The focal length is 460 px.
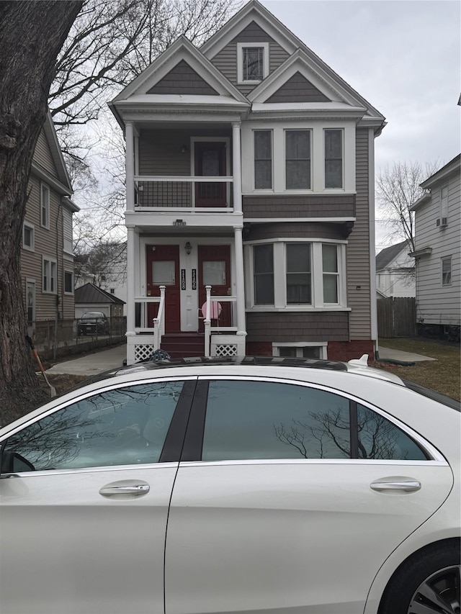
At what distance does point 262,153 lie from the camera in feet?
39.5

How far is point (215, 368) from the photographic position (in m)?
2.57

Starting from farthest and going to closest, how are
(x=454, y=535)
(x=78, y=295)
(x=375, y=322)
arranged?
1. (x=78, y=295)
2. (x=375, y=322)
3. (x=454, y=535)

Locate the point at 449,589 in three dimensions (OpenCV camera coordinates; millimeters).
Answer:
(1022, 1320, 2170)

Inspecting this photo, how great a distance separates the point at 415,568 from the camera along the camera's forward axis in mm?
2123

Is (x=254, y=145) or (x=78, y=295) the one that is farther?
(x=78, y=295)

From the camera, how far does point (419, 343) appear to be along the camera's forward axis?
19.8 meters

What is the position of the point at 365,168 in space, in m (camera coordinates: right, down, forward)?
(3.79, -3.90, 13.03)

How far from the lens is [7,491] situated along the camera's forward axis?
220 centimetres

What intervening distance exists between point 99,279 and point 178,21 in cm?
3695

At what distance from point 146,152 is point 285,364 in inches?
438

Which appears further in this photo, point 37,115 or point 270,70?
point 270,70

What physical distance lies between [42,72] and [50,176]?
15.7 metres

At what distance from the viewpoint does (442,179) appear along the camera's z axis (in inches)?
786

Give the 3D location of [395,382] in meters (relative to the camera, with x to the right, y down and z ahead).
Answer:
(0.91, 0.42, 2.56)

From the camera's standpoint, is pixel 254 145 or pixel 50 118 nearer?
pixel 254 145

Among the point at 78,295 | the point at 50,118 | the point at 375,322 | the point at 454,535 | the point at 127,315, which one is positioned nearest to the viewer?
the point at 454,535

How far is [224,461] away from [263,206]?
10.3m

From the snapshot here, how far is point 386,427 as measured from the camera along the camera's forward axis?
7.64 ft

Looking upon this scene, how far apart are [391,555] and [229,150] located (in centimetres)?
1152

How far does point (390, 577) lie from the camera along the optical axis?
2125mm

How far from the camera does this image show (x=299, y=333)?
11891 millimetres

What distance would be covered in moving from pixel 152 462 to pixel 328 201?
34.8ft
